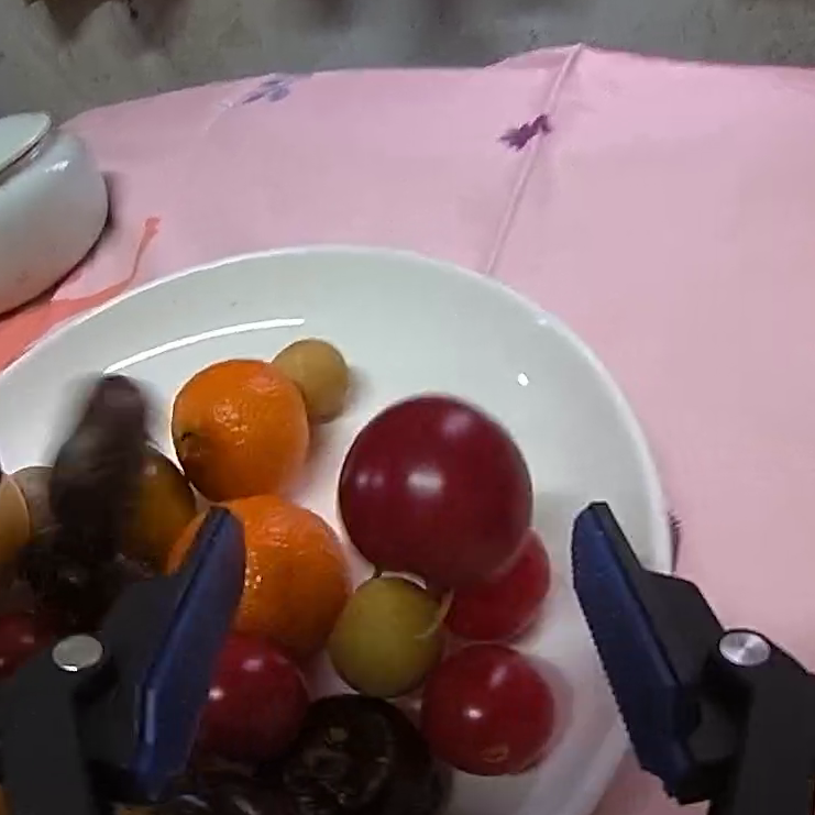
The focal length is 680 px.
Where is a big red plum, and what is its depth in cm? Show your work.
Position in the image: (436, 494)
Edge pixels: (346, 457), (532, 525)
Size in pixels = √((532 − 346)² + (525 − 457)²) = 198 px
Actual size ≈ 4.1 cm
Depth = focal length × actual size ÷ size in pixels = 680 × 4.1 ÷ 198 = 14.1 cm
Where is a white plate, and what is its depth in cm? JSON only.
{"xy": [565, 345], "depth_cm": 19.9}
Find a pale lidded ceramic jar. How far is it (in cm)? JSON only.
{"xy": [4, 230], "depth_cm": 31.1}
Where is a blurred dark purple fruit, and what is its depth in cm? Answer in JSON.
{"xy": [103, 466], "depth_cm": 14.2}
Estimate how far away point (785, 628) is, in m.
0.15
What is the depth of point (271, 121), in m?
0.43
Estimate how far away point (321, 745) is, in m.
0.12
